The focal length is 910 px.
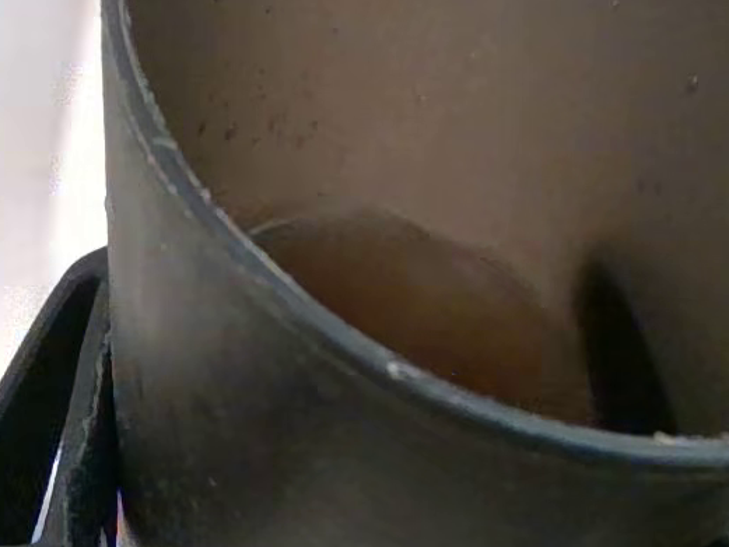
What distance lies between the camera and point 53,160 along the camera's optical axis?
0.464 feet

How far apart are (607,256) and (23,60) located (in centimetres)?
9.3

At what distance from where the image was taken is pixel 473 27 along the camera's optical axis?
145 mm

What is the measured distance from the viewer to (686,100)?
0.434ft

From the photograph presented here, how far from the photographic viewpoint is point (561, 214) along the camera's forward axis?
0.505 ft

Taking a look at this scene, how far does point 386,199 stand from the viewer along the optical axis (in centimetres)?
16.6

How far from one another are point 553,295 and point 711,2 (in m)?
0.054

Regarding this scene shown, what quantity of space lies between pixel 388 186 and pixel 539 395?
4.5 cm

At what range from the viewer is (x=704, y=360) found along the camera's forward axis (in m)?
0.131

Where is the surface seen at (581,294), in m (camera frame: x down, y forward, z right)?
(0.004, 0.155, 0.035)

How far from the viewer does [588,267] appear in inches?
6.03

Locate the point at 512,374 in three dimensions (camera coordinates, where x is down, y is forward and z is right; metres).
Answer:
(0.018, 0.163, 0.025)

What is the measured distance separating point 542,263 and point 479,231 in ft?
0.041

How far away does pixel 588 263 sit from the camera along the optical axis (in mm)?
153

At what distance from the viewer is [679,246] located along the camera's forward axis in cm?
13.8

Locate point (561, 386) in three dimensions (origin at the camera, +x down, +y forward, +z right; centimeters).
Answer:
(1.9, 15.9, 3.3)
